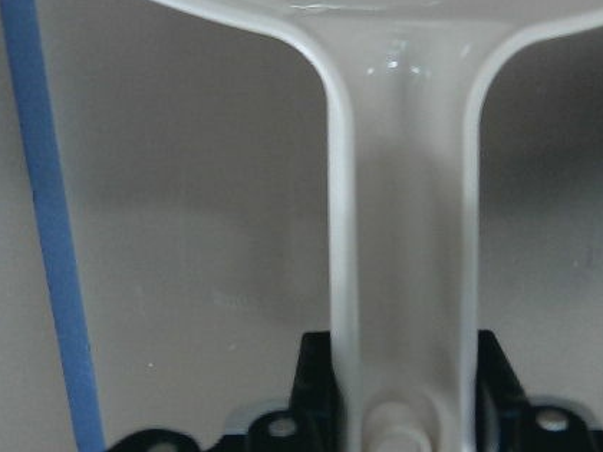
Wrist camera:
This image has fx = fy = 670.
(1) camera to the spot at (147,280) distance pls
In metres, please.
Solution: 0.225
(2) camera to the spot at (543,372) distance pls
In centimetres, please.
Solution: 24.4
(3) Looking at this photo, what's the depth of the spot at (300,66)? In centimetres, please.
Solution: 20.2
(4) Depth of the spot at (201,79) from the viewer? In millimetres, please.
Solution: 202
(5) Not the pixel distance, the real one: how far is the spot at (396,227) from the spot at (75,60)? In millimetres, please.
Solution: 109
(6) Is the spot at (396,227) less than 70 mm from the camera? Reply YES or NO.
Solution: NO
